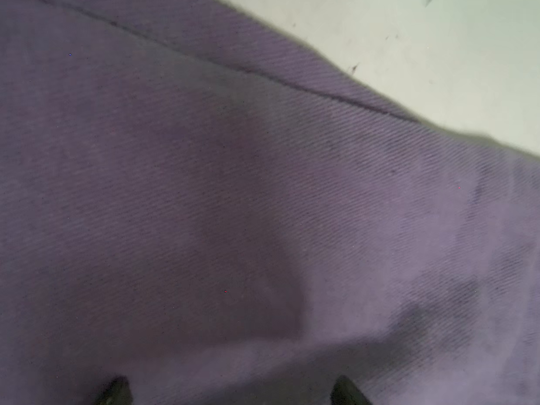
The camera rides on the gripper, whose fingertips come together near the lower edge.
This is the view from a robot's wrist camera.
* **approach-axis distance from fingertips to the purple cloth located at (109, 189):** 1.5 centimetres
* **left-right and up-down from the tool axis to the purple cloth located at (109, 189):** 3.3 centimetres to the left, 5.9 centimetres up
